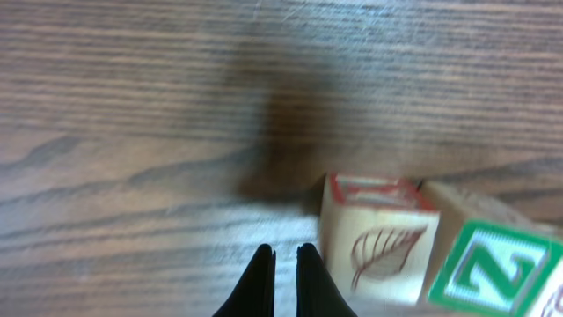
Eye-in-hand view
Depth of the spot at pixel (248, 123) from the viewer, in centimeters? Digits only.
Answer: 10.5
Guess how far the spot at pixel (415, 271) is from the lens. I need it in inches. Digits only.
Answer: 3.3
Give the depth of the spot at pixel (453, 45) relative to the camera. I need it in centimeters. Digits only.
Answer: 9.4
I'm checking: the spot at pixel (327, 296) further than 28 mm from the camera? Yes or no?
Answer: yes
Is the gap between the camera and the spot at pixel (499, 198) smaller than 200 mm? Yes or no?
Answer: yes
